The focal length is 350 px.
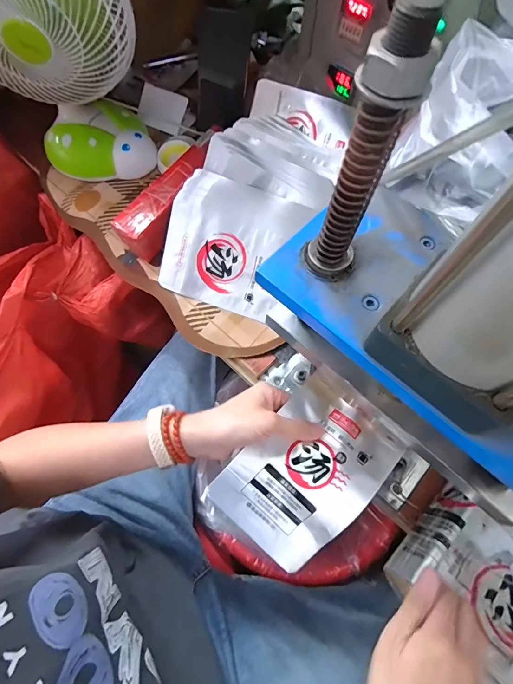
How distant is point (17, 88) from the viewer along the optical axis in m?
0.423

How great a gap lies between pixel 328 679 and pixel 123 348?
2.117ft

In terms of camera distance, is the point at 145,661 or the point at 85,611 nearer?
the point at 85,611

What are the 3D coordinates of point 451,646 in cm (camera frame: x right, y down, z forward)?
(14.4, 22.4, 27.7)

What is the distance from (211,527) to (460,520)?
0.343 meters

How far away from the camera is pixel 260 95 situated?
493 millimetres

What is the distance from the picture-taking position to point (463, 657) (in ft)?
0.900

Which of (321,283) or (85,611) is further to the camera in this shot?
(85,611)

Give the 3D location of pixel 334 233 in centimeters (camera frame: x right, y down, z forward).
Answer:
(4.6, -6.5, 20.9)

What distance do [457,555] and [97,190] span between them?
0.663 m

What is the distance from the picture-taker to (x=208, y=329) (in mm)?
469

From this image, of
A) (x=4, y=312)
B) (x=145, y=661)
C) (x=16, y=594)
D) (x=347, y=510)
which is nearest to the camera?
(x=16, y=594)

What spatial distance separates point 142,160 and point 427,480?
0.595 metres

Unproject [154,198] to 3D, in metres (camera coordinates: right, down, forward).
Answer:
(-0.140, -0.197, 0.468)

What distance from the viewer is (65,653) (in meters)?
0.223

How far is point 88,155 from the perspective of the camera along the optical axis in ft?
1.719

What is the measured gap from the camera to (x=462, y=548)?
37.2 centimetres

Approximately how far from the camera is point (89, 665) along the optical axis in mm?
237

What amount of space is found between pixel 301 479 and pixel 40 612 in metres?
0.220

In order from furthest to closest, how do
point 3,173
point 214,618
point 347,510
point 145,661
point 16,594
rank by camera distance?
point 3,173 > point 214,618 > point 347,510 > point 145,661 > point 16,594

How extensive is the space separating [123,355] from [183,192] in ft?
1.483

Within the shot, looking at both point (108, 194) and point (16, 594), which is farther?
point (108, 194)

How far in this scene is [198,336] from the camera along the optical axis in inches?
18.42
